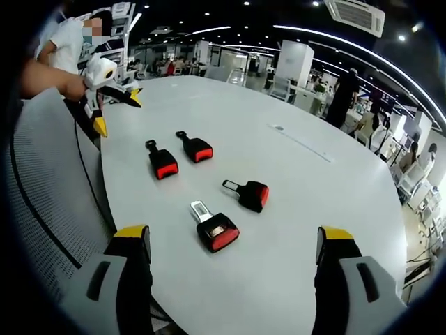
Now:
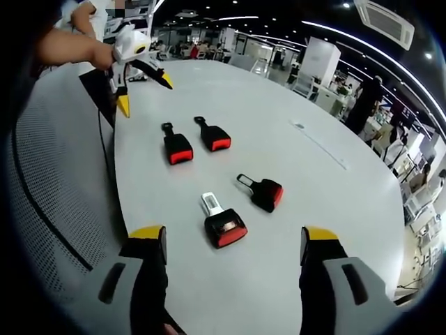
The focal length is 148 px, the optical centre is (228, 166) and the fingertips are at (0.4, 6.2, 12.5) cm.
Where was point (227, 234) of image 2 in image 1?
[220, 237]
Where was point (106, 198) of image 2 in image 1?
[97, 209]
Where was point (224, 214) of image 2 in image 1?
[214, 219]
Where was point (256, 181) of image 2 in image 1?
[241, 185]
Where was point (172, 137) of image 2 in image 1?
[157, 153]
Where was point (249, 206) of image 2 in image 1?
[238, 209]
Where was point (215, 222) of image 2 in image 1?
[207, 228]
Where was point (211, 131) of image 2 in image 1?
[193, 143]
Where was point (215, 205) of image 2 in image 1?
[205, 212]
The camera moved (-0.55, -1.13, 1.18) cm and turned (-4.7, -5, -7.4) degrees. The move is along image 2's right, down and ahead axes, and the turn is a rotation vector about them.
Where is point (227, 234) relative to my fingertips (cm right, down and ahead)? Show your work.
Match in image 1: (220, 237)
Lens distortion: small
With the camera's turn undone = (220, 237) rotated by (4.7, 5, 7.4) degrees = (225, 222)
Shift in y = 222 − 234 = -12 px
Pixels from centre = 222 − 166 = 56 px
Depth = (focal length × move down − pixels from centre × move ahead) ÷ shift = (148 × (-1.13) − 56 × 1.18) ÷ (-12) = (-167.24 − 66.08) ÷ (-12) = -233.32 ÷ (-12) = 19.4 cm
Right of the camera ≈ -0.1 cm
Down from the camera ≈ 9.6 cm
Offset = (right, down, depth) − fingertips = (-0.1, 9.6, 19.4) − (0.4, 6.2, 12.5) = (-0.5, 3.4, 6.9) cm
Would closing now pinch that exact spot? no
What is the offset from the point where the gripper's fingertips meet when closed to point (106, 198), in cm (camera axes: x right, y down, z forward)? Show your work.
Match in image 1: (97, 209)
Lens distortion: too large to triangulate
Depth by eye ≈ 20.5 cm
Right of the camera ≈ -23.3 cm
Down from the camera ≈ 6.2 cm
Offset = (right, down, depth) − fingertips = (-23.3, 6.2, 20.5) − (0.4, 6.2, 12.5) = (-23.7, 0.0, 8.0) cm
Would closing now pinch that exact spot? no
